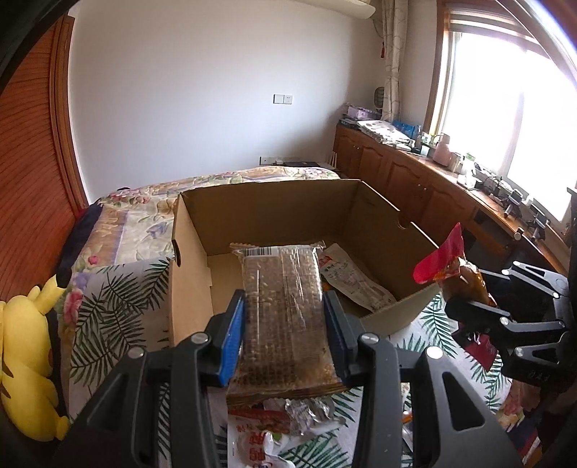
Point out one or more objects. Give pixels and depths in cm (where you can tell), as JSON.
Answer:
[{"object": "open cardboard box", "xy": [278, 205], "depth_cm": 35.0}, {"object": "leaf-print bedspread", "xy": [108, 302], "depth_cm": 25.5}, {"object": "white snack packet", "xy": [357, 284], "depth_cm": 32.7}, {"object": "pouch", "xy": [458, 274], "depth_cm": 11.7}, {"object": "silver wrapper", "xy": [309, 414], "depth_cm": 17.4}, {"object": "yellow plush toy", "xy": [25, 363]}]

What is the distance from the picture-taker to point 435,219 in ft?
3.89

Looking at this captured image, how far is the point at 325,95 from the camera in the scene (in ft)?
5.79

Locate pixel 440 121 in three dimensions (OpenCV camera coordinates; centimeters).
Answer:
(130.4, -100.2, 133.7)

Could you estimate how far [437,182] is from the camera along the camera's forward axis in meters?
1.12

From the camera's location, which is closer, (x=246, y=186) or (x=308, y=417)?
(x=308, y=417)

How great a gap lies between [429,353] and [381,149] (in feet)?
5.84

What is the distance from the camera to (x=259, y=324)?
10.3 cm

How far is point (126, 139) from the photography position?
4.513 feet

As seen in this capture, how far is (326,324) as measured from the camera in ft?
0.33

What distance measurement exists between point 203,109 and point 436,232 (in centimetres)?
198.2

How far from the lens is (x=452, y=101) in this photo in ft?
3.88

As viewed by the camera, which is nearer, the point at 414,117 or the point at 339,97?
the point at 414,117

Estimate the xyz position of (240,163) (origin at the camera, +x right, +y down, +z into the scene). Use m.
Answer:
(-0.433, -0.709, 1.950)

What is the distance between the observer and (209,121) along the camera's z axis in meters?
1.60

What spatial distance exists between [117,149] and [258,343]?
211.6 centimetres

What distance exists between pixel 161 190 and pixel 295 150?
4.648 feet

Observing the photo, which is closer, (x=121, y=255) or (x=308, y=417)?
(x=308, y=417)
